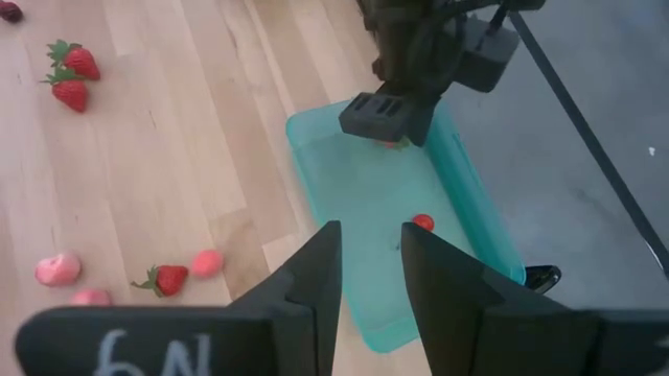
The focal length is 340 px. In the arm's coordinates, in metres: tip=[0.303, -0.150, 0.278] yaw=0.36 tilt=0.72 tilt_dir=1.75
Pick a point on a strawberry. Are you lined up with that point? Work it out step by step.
Strawberry: pixel (165, 276)
Spot straight below the gripper: (302, 291)
Offset right in the image ≈ -0.138 m
Offset up in the image ≈ 0.011 m
Image right, in the arm's axes = (cos(yaw), sin(yaw)) = (cos(0.36), sin(0.36)) = (0.936, 0.352)
Image up, in the arm's axes = (-sin(yaw), cos(yaw)) = (-0.352, 0.936)
Move = offset right · image right + offset up · image up = -0.138 · (0.936, 0.352) + 0.011 · (-0.352, 0.936) = (-0.133, -0.038) m
Target = tip + move = (0.303, -0.150) + (-0.133, -0.038) = (0.170, -0.188) m
Distance to move = √((-0.133)² + (-0.038)²) = 0.138 m
Lined up (within 0.02 m)? 0.138 ≥ 0.02, so no
